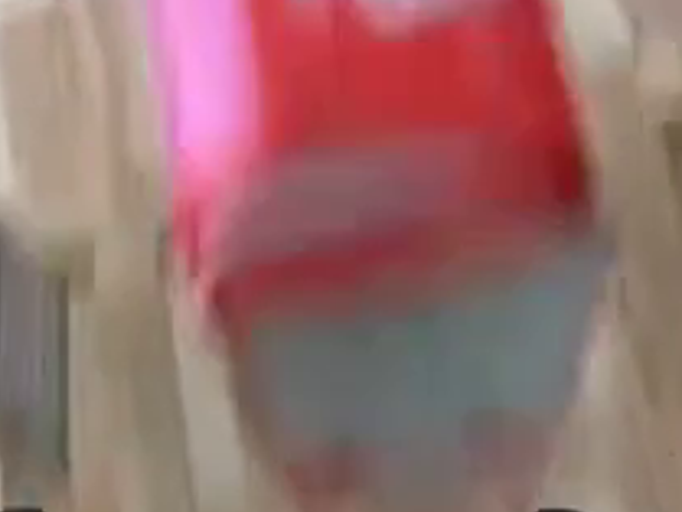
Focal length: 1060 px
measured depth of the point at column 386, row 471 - 20.0 cm
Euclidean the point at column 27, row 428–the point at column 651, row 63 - 14.6 cm
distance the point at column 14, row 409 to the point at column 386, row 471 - 7.1 cm
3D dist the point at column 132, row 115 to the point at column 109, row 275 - 22.7 cm
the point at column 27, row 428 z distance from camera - 20.0 cm
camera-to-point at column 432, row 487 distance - 20.3 cm
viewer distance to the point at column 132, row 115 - 44.5 cm
